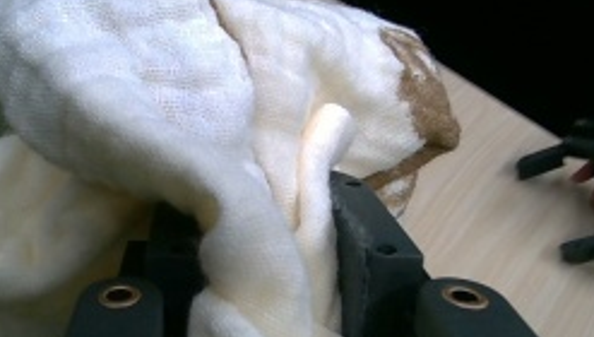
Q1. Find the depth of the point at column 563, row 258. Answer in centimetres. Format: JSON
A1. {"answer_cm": 45.7}

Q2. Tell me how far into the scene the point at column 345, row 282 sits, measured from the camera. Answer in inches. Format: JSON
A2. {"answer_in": 3.5}

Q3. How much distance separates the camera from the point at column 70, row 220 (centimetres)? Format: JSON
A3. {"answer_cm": 9.1}

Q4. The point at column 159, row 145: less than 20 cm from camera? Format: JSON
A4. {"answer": true}

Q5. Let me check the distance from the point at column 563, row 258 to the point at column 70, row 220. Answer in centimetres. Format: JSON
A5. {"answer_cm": 45.0}

